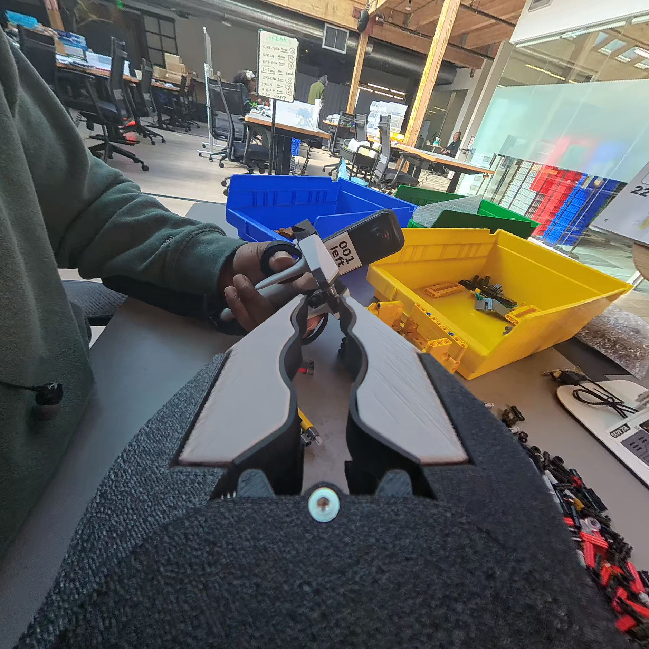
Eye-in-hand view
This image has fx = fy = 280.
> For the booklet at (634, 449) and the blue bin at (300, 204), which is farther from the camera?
the blue bin
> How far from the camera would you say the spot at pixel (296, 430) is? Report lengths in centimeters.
roughly 7.2 centimeters
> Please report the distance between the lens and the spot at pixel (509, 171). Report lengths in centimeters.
roughly 478.7 centimeters
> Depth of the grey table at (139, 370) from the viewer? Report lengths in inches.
roughly 9.9 inches
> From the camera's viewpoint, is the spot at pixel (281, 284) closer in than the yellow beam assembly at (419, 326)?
yes
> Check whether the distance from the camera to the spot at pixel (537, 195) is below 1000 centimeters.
yes
